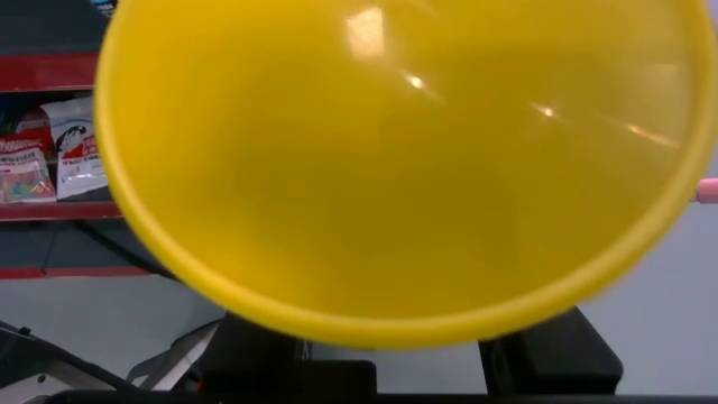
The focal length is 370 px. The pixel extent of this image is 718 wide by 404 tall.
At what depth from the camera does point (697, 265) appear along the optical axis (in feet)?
3.98

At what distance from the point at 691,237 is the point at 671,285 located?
200 millimetres

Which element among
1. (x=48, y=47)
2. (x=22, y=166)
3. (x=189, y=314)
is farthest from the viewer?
(x=189, y=314)

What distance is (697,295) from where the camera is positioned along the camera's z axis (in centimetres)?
117.7

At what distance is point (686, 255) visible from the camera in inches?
48.32

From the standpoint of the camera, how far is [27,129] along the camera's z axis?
2.721 ft

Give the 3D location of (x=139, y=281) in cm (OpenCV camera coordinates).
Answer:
(-70.1, 25.1, 121.3)

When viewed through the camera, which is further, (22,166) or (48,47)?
(22,166)

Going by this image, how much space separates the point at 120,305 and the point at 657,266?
5.772 ft

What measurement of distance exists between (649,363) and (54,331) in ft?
6.04

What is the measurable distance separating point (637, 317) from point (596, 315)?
129 millimetres

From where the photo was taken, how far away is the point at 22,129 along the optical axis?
833 millimetres

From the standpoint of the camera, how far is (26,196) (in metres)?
0.80

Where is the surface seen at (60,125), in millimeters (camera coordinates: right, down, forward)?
(-645, -175, 814)

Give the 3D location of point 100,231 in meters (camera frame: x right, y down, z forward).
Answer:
(-0.811, 0.087, 1.185)

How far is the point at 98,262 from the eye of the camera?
116.2 cm

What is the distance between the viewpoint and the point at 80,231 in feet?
3.90

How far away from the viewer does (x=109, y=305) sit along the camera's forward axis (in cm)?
119.7

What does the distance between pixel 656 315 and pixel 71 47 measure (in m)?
1.56

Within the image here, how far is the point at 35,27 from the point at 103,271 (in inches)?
37.35

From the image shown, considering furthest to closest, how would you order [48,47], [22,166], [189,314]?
[189,314] → [22,166] → [48,47]
